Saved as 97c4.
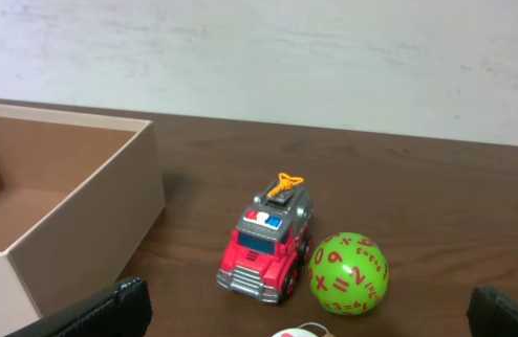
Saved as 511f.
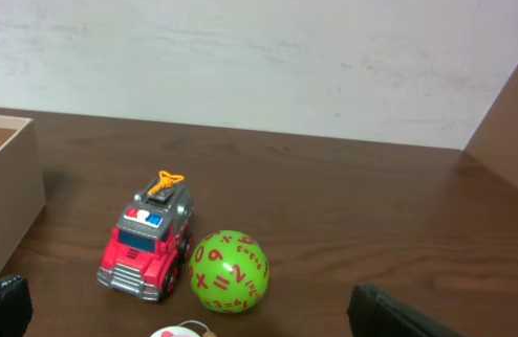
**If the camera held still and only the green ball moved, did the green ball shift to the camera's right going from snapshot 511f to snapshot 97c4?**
yes

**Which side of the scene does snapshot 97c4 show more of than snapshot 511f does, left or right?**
left

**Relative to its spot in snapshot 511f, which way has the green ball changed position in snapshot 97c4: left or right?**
right

